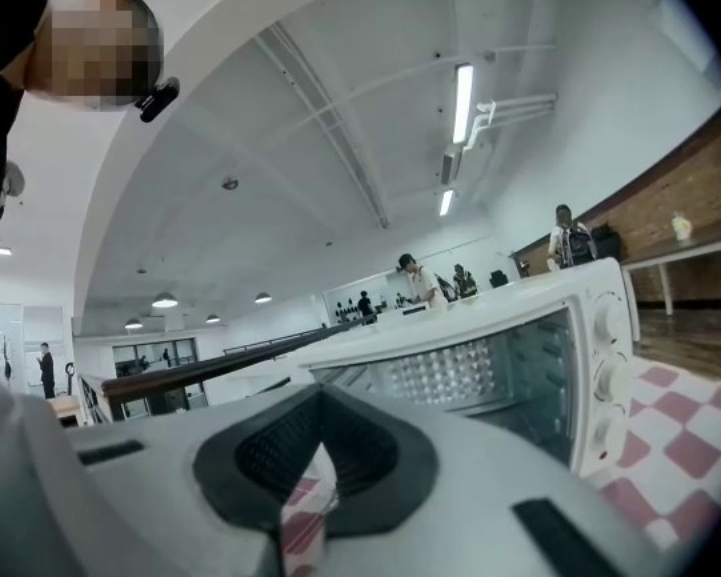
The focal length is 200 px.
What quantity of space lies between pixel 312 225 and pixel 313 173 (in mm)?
1818

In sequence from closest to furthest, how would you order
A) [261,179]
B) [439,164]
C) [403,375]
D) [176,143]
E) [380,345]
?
[380,345] < [403,375] < [176,143] < [261,179] < [439,164]

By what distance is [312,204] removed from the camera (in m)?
3.97

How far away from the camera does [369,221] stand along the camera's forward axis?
5556mm

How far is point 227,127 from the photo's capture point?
5.590 ft

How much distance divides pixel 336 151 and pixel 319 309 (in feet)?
13.54

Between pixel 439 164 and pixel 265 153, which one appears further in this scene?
pixel 439 164

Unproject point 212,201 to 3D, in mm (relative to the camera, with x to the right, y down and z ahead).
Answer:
(-2524, -1545, 2762)

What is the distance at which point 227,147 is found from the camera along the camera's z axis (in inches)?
77.08

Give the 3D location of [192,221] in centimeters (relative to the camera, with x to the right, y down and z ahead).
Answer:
(-317.8, -131.8, 295.0)

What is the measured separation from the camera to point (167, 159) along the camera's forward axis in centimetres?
161.9

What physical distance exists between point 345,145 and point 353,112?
1.969ft

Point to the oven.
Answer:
(511,361)

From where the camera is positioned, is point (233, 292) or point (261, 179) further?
point (233, 292)

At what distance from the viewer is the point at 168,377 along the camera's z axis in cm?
47.4

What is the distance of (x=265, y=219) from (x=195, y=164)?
1962mm

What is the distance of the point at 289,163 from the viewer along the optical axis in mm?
2707

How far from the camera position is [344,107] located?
1963mm
